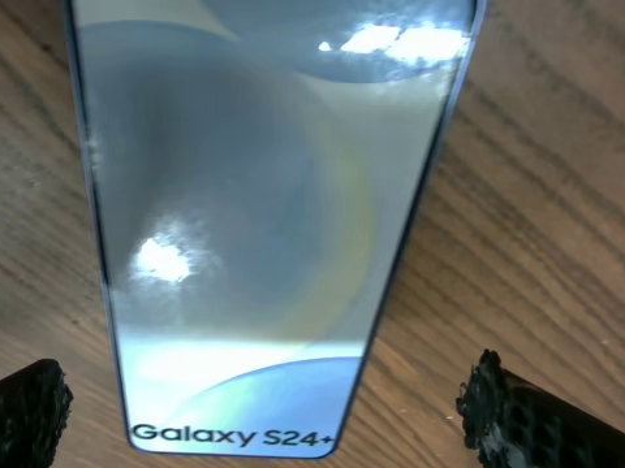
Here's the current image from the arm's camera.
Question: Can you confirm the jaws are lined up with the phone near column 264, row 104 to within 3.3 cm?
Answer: No

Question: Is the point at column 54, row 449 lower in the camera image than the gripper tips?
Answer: Yes

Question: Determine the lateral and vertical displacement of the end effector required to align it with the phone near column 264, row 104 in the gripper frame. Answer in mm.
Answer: Left: 1 mm, up: 58 mm

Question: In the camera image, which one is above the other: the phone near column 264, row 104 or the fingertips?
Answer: The phone near column 264, row 104

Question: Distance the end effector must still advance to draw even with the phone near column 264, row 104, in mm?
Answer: 17 mm

